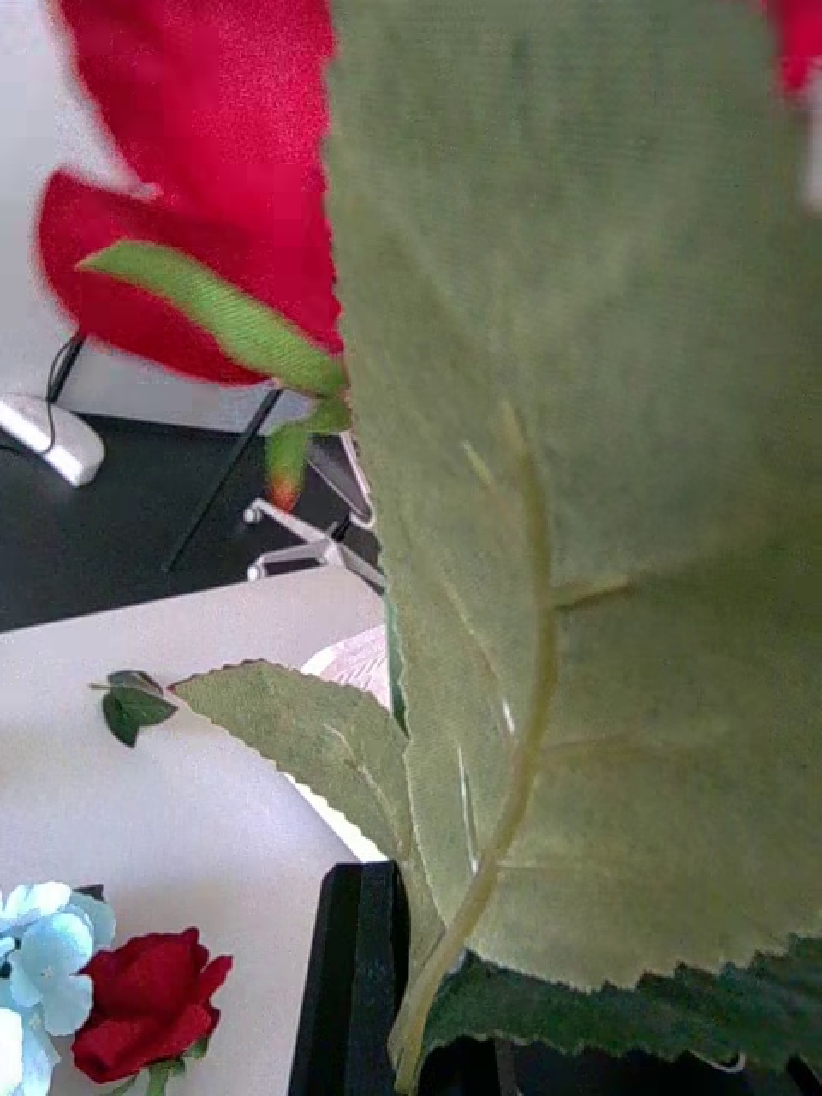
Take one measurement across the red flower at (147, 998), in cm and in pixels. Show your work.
Physical size ≈ 6.5 cm
Endpoints: (126, 944), (171, 1057)
Apparent size = √((171 - 126)² + (1057 - 944)²) = 122 px
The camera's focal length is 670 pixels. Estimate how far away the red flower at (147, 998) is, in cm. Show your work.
Depth = focal length · physical size / apparent size = 670 · 6.5 / 122 = 35.7 cm
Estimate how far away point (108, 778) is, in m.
0.531
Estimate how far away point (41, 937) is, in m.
0.329
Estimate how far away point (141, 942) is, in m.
0.395
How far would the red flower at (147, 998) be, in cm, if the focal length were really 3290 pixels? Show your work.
Depth = focal length · physical size / apparent size = 3290 · 6.5 / 122 = 175.3 cm
